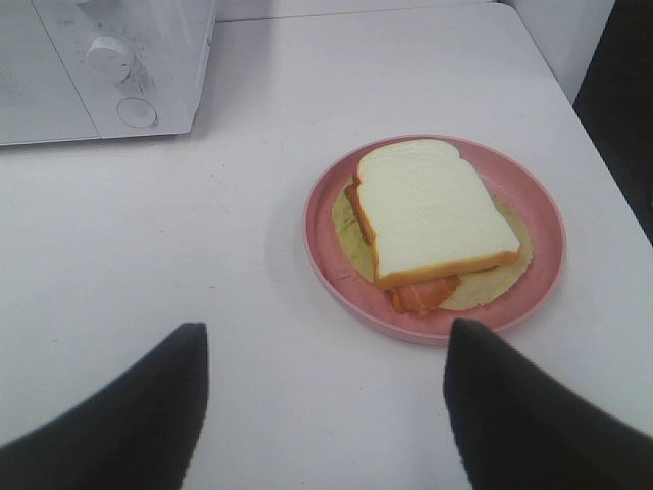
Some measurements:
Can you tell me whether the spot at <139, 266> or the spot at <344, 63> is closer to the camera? the spot at <139, 266>
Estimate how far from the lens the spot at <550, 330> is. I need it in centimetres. 38.2 centimetres
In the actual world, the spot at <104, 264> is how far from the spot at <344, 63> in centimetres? 36.0 centimetres
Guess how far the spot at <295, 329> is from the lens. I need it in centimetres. 39.1 centimetres
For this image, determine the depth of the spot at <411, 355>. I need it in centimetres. 37.3 centimetres
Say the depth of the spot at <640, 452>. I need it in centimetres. 6.7 centimetres
